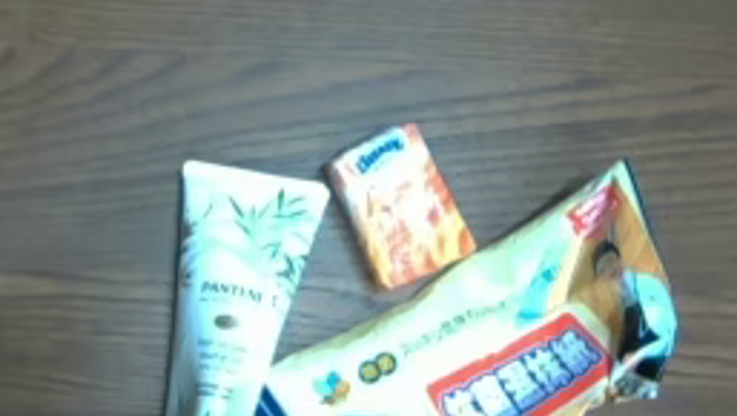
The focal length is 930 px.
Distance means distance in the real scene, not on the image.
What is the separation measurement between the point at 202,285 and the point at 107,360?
0.068m

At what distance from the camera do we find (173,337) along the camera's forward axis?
480 millimetres

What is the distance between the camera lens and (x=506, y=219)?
1.742 ft

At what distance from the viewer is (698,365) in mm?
543

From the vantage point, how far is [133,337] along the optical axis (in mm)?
475

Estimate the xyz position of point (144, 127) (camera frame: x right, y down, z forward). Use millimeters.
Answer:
(-122, -43, 493)

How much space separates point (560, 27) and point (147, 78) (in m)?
0.239

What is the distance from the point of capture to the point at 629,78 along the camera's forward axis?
560mm

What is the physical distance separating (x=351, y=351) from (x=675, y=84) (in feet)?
0.822

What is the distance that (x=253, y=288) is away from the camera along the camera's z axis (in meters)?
0.458

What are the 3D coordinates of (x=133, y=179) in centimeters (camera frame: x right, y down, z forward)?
(-12.6, -1.5, 48.7)

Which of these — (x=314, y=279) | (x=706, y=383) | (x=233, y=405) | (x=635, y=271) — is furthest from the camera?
(x=706, y=383)

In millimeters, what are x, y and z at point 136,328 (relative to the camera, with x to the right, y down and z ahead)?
(-122, 63, 476)

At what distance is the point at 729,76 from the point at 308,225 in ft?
0.886

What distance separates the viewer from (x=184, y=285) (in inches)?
18.20

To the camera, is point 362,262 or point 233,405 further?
point 362,262

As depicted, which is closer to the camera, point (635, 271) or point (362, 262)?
point (635, 271)

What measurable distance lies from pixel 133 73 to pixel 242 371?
0.174 meters

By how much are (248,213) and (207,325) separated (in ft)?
0.209

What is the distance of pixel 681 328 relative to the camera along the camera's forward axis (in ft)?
1.784

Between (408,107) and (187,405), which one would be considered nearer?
(187,405)

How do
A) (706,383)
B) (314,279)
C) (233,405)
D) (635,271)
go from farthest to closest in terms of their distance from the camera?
(706,383), (314,279), (635,271), (233,405)

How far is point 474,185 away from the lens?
53.0cm
